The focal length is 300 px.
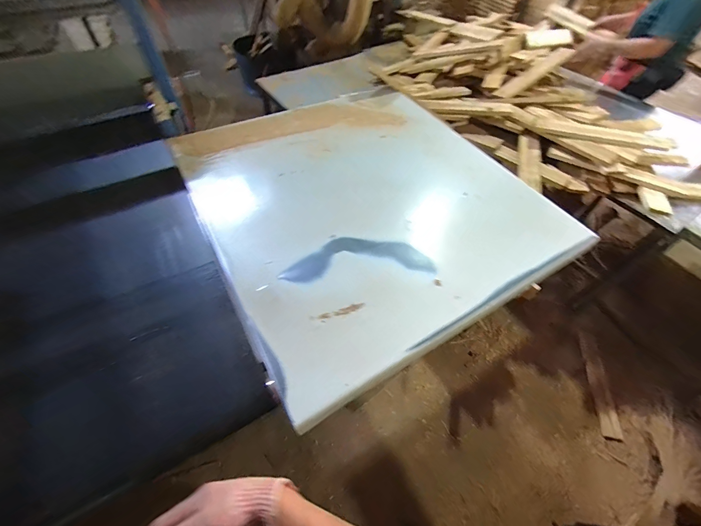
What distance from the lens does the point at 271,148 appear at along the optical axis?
0.89m

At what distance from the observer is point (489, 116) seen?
1.39 metres

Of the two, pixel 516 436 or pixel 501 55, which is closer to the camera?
pixel 516 436

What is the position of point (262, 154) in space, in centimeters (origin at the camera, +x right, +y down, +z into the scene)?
(-25.6, -31.6, 88.7)

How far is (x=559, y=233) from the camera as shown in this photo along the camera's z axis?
2.516ft

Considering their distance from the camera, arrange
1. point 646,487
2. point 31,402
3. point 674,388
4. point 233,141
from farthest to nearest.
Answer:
point 674,388
point 646,487
point 233,141
point 31,402

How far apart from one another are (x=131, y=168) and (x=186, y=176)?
0.583 feet

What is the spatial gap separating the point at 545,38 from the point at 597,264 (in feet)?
4.45

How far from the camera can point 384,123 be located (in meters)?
1.08

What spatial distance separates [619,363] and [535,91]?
142.5cm

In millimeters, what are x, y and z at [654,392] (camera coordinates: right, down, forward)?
(1418, 605, 1414)

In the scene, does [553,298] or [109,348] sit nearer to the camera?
[109,348]

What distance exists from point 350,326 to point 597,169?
124.8 centimetres

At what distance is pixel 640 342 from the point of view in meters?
1.50

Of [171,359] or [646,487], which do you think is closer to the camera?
[171,359]

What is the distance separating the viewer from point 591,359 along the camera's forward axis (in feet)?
4.89

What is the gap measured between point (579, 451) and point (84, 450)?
165.8 centimetres

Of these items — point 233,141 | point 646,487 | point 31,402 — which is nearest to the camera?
point 31,402

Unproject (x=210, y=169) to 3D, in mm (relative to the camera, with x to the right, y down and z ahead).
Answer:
(-397, -267, 864)

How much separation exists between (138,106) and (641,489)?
2.35 metres

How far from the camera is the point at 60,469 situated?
449mm

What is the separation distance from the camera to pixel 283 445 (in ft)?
4.13

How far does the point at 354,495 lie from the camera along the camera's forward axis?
1.24 meters
